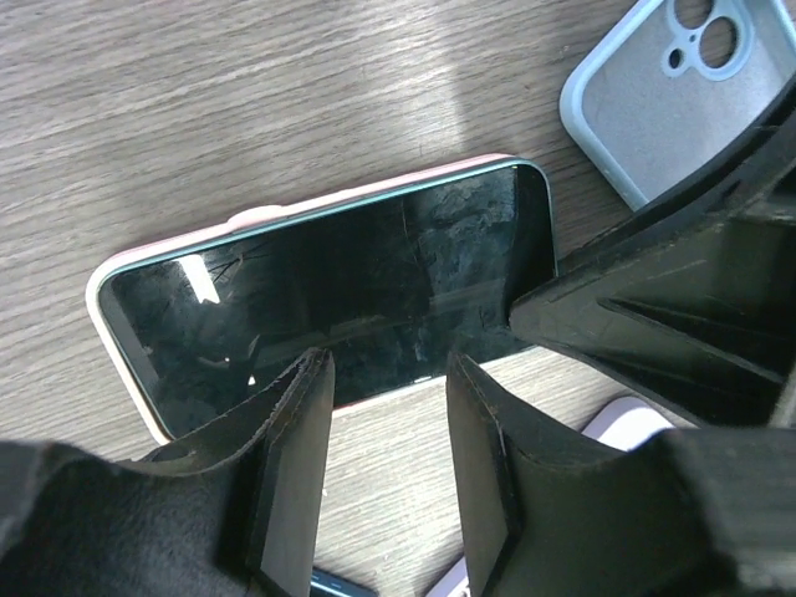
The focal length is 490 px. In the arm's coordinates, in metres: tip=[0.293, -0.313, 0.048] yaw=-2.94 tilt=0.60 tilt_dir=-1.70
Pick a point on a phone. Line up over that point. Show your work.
Phone: pixel (393, 273)
Where the gripper would land: (374, 333)
Error right in the picture ≈ 0.005 m
Error up in the picture ≈ 0.021 m
Picture right, in the arm's axes = (cos(yaw), sin(yaw)) = (cos(-2.94), sin(-2.94)) = (-0.980, -0.200)
Picture up, in the arm's axes = (-sin(yaw), cos(yaw)) = (0.200, -0.980)
Move = error right × picture right + error up × picture up = 0.005 × (-0.980, -0.200) + 0.021 × (0.200, -0.980) = (-0.001, -0.022) m
Goal = tip + move = (0.293, -0.313) + (-0.001, -0.022) = (0.292, -0.335) m
Length of the move = √((-0.001)² + (-0.022)²) = 0.022 m
Lined up before the move (within 0.02 m)? 0.022 ≥ 0.02, so no
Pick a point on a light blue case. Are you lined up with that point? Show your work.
Light blue case: pixel (648, 111)
Where the gripper would land: (374, 333)
Error right in the picture ≈ 0.100 m
Error up in the picture ≈ 0.074 m
Picture right, in the arm's axes = (cos(yaw), sin(yaw)) = (cos(-2.94), sin(-2.94)) = (-0.980, -0.200)
Picture up, in the arm's axes = (-sin(yaw), cos(yaw)) = (0.200, -0.980)
Move = error right × picture right + error up × picture up = 0.100 × (-0.980, -0.200) + 0.074 × (0.200, -0.980) = (-0.083, -0.093) m
Goal = tip + move = (0.293, -0.313) + (-0.083, -0.093) = (0.210, -0.406) m
Length of the move = √((-0.083)² + (-0.093)²) = 0.125 m
Lined up (within 0.02 m)? 0.125 ≥ 0.02, so no
